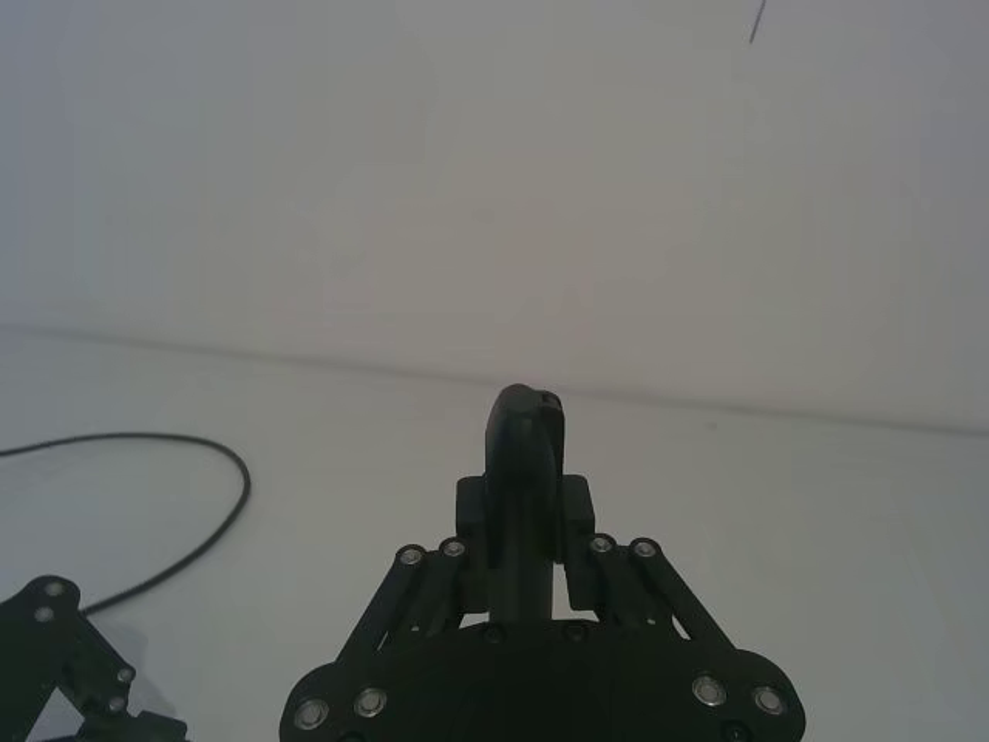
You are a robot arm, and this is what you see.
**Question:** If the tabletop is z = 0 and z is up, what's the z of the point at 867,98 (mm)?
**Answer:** About 273 mm.

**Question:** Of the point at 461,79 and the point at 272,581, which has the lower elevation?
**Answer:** The point at 272,581.

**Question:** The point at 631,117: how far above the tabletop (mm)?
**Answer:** About 254 mm.

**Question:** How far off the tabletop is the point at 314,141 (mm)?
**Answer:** About 227 mm.

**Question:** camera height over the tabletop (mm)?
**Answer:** About 279 mm.

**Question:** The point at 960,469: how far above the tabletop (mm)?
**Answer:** About 0 mm.

